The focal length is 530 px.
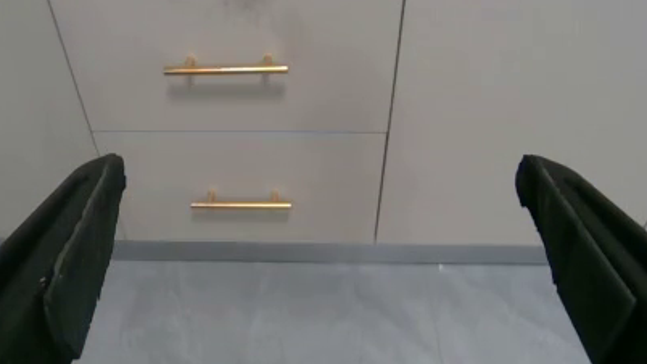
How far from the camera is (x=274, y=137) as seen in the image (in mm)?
744

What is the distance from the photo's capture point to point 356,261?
38.20 inches

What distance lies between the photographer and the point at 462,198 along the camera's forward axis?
0.852 m

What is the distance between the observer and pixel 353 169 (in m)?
0.793

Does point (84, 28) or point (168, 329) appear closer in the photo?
point (84, 28)

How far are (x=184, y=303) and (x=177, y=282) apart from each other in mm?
45

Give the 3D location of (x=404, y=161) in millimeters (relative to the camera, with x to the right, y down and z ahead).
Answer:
(119, -30, 790)

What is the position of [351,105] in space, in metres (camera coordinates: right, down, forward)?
(0.037, -0.103, 0.716)

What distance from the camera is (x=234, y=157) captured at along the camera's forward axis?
764 millimetres

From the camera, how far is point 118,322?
2.834 feet

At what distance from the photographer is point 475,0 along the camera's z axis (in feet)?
2.063

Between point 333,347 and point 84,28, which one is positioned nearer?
point 84,28

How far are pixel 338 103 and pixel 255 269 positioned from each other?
0.380 metres

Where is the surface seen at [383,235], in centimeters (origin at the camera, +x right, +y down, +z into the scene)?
(10.1, 9.2, 90.5)

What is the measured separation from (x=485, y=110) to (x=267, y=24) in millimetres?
319

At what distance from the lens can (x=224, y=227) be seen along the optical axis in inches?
34.20

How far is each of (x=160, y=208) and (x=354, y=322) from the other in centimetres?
37.2

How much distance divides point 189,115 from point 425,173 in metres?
0.360

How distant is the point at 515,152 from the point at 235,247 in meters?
0.479

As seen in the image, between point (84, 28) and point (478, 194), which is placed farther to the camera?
point (478, 194)

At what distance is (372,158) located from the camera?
0.781 m
